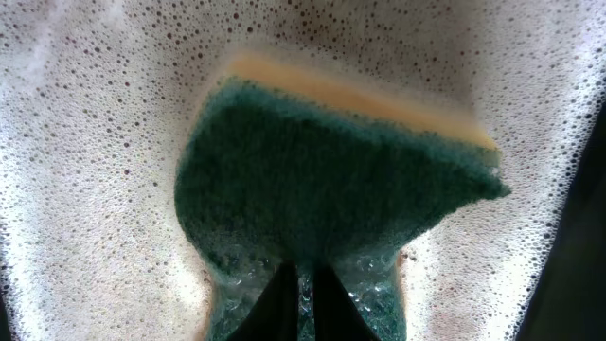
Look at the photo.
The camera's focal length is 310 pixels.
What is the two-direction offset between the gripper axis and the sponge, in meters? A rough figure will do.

0.01 m to the right, 0.04 m up

